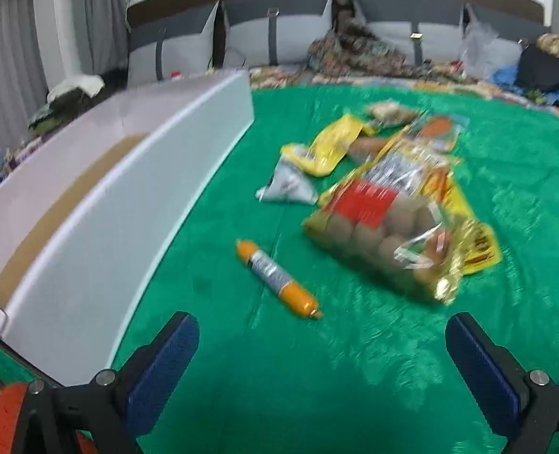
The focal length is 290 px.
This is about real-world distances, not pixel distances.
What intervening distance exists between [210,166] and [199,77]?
0.206 metres

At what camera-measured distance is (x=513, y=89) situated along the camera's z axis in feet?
2.899

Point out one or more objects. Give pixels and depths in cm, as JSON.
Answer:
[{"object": "orange sausage stick", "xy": [278, 280], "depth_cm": 21.8}, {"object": "white box", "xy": [94, 217], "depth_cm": 18.4}]

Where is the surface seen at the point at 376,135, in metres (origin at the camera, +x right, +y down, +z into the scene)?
(0.143, -0.139, 0.408)

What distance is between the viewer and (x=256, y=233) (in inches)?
11.12

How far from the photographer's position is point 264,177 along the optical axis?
0.358 meters

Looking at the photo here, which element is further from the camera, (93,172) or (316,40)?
(316,40)

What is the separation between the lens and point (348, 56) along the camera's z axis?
3.538ft

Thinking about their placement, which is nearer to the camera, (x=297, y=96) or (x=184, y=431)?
(x=184, y=431)

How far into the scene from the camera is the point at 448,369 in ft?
0.507

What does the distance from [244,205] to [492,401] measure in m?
0.290

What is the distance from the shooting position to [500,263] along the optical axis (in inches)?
8.15

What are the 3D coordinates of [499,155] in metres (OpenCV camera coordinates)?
(0.332, -0.114, 0.345)

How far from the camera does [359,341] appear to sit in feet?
0.607

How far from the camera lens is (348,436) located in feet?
0.451

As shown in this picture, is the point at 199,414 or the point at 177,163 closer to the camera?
the point at 199,414

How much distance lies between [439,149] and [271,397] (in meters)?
0.356

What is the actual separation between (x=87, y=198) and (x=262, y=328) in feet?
0.539
